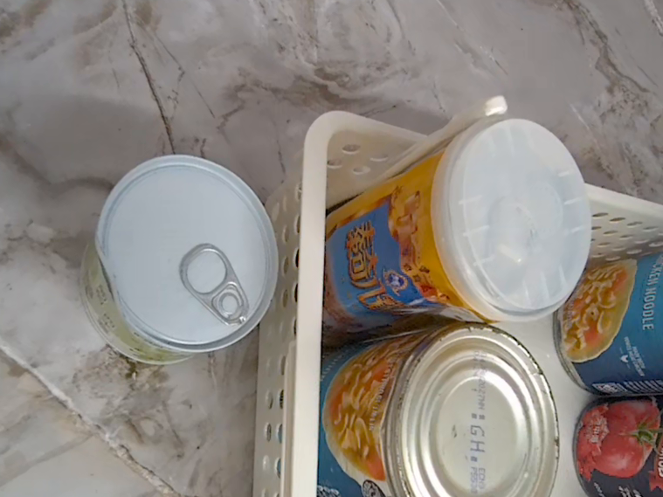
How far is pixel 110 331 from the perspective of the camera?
249 mm

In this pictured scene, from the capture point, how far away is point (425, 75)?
0.40m

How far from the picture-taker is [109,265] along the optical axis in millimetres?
219

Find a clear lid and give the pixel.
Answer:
(451,227)

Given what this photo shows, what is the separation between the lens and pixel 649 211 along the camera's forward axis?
348 mm

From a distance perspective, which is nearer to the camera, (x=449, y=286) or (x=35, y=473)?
(x=449, y=286)

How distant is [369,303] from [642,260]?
21.8 cm

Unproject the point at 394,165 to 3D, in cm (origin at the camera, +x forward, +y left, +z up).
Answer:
(26.6, -2.6, 3.1)

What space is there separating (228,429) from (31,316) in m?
0.11

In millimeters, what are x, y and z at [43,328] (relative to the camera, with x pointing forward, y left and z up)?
(255, 131, -35)

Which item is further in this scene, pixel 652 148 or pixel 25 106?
pixel 652 148

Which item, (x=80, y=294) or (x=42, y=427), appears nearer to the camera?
(x=42, y=427)

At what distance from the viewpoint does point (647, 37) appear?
0.53m

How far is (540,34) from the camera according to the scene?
0.46 meters

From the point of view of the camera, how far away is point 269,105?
339 mm

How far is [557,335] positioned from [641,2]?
0.28 metres

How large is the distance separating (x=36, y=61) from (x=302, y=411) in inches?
7.80

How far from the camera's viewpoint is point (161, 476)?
26.4 cm
